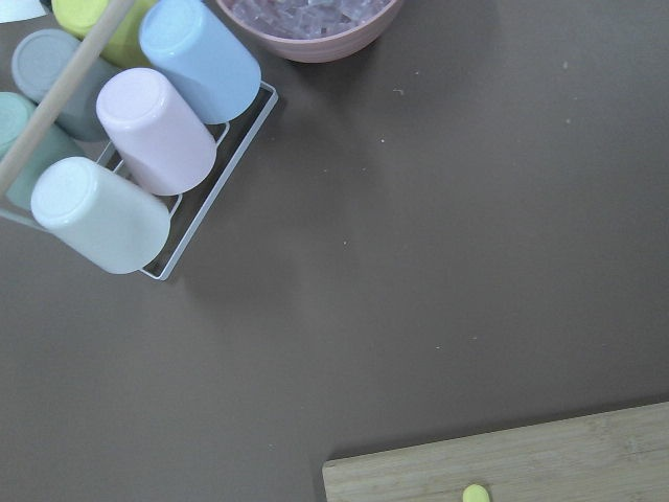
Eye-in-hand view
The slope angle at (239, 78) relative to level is 71°.
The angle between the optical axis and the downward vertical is 12°.
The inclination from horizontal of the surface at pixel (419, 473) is 1°.
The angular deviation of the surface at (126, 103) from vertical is 88°.
